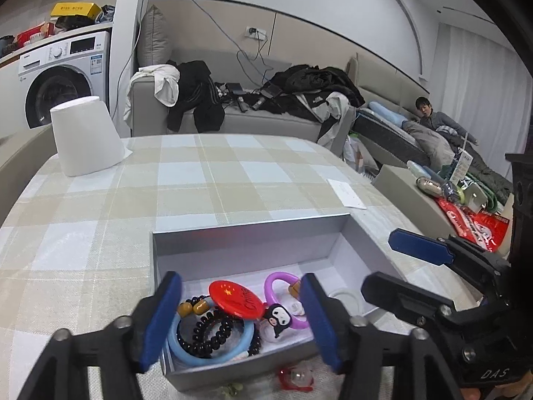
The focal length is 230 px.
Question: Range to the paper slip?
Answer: About 0.385 m

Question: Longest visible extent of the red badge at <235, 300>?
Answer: About 0.041 m

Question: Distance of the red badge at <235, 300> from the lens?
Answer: About 0.149 m

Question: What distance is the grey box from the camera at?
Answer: About 0.229 m

